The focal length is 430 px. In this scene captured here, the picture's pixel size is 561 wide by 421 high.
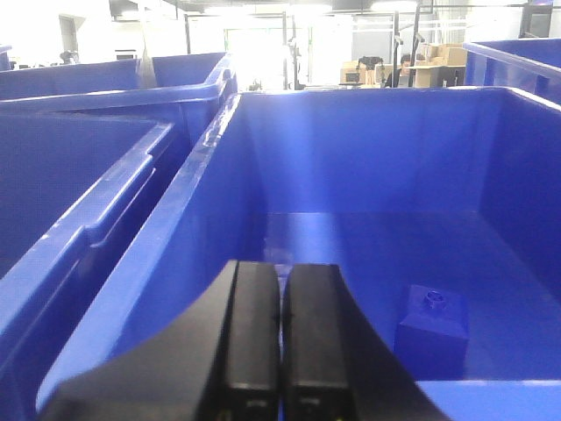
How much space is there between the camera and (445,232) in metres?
0.538

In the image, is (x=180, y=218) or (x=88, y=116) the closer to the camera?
(x=180, y=218)

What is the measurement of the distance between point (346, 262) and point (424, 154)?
0.188 metres

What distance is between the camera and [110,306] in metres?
0.169

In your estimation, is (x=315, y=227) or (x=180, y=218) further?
(x=315, y=227)

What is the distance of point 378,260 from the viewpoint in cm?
48.6

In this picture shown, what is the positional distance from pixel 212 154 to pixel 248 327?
257 millimetres

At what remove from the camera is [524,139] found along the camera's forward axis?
482 mm

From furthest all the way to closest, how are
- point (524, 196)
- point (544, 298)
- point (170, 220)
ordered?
1. point (524, 196)
2. point (544, 298)
3. point (170, 220)

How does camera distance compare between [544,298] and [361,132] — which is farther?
[361,132]

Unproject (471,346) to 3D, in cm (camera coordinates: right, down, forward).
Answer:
(17.1, 13.0, 36.8)

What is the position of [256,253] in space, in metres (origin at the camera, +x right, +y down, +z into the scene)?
(-0.015, 0.072, 0.503)

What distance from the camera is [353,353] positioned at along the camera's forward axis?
81 mm

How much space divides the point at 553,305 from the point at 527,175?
141 millimetres

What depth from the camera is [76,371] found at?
14.0cm

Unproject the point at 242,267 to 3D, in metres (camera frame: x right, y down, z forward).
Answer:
(-0.007, 0.021, 0.119)

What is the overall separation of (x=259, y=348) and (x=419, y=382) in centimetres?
7.6

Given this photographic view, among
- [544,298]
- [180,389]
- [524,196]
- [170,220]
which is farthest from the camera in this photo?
[524,196]

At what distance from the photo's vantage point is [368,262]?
0.483 m

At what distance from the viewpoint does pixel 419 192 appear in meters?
0.580

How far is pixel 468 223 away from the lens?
556 millimetres

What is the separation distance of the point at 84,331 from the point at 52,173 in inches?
13.06

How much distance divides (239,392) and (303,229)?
19.06 inches
